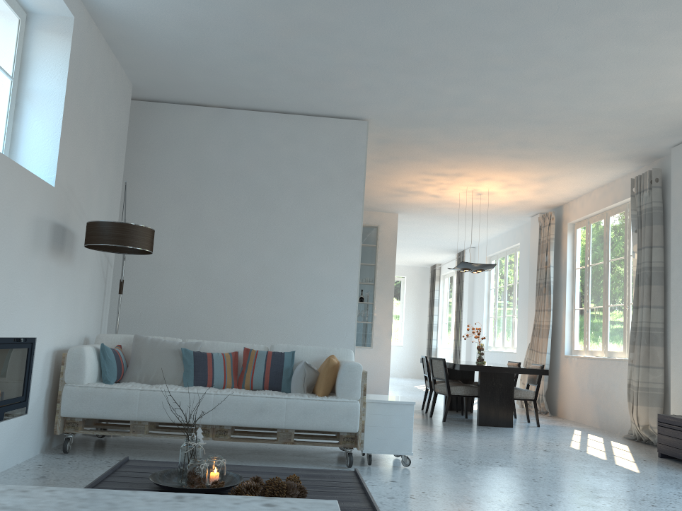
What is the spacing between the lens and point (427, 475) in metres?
4.46

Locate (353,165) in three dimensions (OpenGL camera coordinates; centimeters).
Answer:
(13, 93, -649)

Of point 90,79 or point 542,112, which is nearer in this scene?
point 90,79

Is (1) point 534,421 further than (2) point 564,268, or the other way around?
(2) point 564,268

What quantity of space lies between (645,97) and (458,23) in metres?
2.17

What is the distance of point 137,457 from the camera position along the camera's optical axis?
14.5 feet

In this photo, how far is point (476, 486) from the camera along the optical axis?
13.7 feet

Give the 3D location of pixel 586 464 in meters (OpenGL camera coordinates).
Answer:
(2.09, -1.78, -5.32)

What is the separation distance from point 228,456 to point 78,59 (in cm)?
312

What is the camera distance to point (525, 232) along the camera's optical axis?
11.3m

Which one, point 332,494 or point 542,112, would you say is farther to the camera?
point 542,112

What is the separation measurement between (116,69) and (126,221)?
1484mm

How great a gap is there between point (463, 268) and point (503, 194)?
1.35m

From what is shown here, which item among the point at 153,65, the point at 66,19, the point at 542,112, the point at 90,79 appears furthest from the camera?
the point at 542,112

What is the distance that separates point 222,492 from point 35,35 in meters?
3.45

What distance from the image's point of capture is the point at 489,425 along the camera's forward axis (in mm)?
7574

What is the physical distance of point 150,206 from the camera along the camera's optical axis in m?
6.26

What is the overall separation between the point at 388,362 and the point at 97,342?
21.3 feet

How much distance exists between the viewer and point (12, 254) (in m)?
3.69

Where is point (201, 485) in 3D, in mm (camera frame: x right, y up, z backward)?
(-620, -1023, -2755)

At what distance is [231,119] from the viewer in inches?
254

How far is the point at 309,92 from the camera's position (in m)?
5.99

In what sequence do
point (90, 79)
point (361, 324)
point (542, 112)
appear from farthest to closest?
point (361, 324) → point (542, 112) → point (90, 79)
